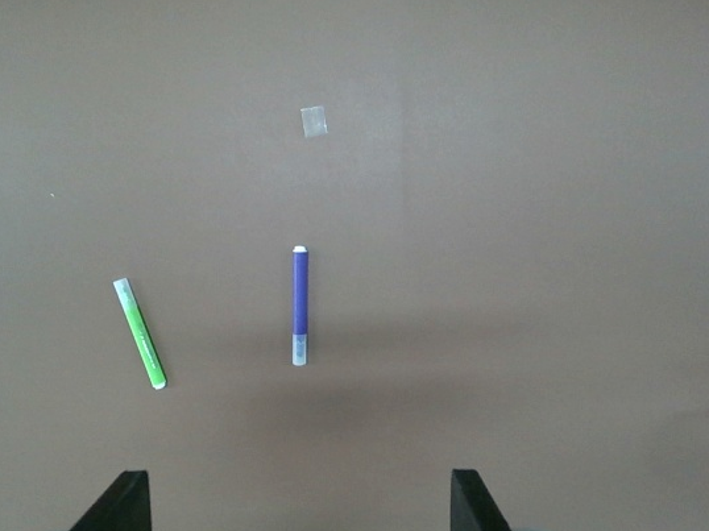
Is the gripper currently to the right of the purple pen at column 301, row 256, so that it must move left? yep
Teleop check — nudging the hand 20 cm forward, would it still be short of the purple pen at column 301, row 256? yep
